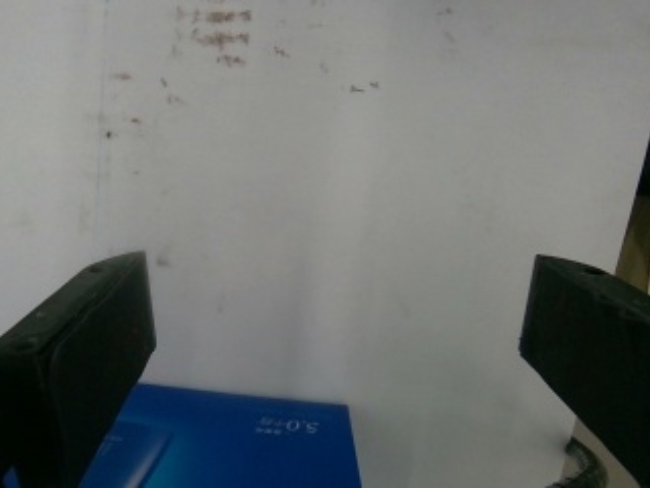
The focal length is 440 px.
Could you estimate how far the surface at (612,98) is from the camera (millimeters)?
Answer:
About 248 mm from the camera.
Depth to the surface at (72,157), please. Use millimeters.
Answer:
236 mm, roughly.
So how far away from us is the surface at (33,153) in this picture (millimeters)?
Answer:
234 mm or so.
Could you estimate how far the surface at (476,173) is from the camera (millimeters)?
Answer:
Approximately 250 mm.
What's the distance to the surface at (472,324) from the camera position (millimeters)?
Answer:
About 264 mm.
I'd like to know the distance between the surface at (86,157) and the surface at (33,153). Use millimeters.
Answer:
Around 30 mm, point to point.
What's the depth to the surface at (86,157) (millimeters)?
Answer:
That's 236 mm.
